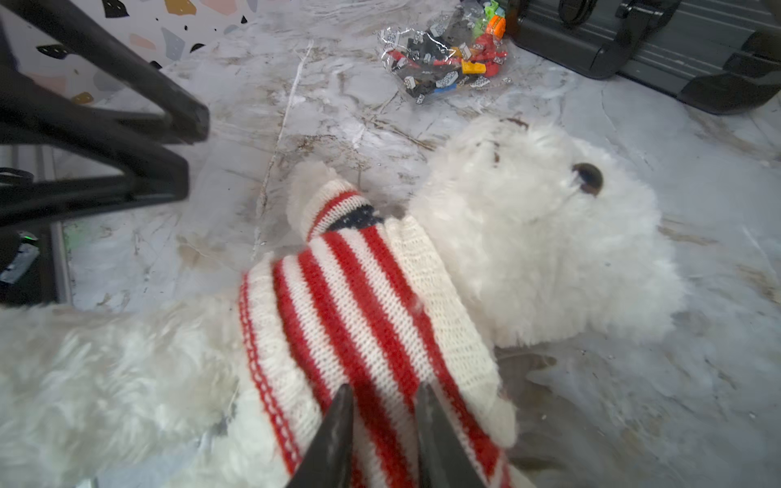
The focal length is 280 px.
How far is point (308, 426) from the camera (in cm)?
8.9
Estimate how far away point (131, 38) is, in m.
0.44
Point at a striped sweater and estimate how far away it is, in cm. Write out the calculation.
Pixel: (370, 324)
Opposite edges: (257, 389), (468, 317)
Apparent size = sqrt((468 - 257)^2 + (389 - 317)^2) = 223 px
Real size: about 7.8 cm
Depth = focal length * real size / apparent size = 280 * 7.8 / 223 = 9.8 cm
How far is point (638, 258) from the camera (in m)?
0.12
